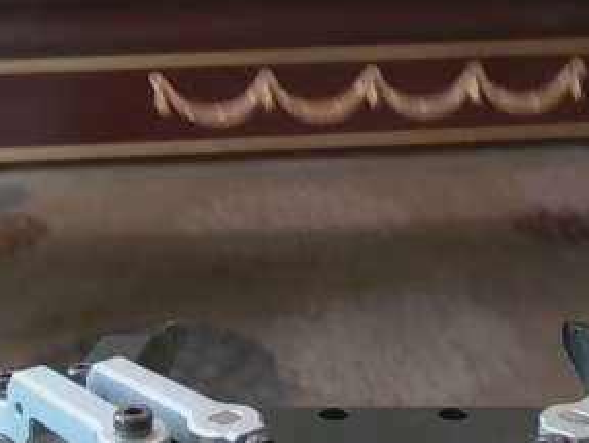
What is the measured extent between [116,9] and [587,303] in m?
0.781

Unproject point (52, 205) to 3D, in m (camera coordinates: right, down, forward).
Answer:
(-0.512, -0.038, 1.742)

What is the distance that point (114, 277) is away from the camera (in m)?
1.346

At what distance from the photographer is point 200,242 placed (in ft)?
4.899

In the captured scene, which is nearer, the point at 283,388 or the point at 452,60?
the point at 452,60

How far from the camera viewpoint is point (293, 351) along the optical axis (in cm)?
107.1

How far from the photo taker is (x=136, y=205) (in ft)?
5.647

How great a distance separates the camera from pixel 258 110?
83.4cm

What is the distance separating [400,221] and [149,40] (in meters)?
0.843

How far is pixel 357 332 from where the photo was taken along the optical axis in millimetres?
1114

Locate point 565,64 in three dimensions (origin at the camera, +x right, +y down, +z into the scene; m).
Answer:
(0.286, -0.166, 0.829)

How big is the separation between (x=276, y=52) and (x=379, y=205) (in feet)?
2.872

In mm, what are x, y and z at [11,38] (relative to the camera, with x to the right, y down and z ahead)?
(-279, -182, 796)

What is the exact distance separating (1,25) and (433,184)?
117.0 centimetres

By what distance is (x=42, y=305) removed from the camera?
1.249 metres

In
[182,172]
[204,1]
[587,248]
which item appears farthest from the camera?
[182,172]

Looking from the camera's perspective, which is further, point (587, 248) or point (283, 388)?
point (587, 248)

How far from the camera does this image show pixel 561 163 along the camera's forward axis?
1.902 meters

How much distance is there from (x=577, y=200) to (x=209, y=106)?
1.046 m

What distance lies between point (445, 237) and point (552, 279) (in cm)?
25.2

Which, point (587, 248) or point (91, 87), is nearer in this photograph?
point (91, 87)

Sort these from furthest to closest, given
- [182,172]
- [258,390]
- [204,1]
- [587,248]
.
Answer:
[182,172] > [587,248] > [258,390] > [204,1]

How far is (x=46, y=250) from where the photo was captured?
58.19 inches
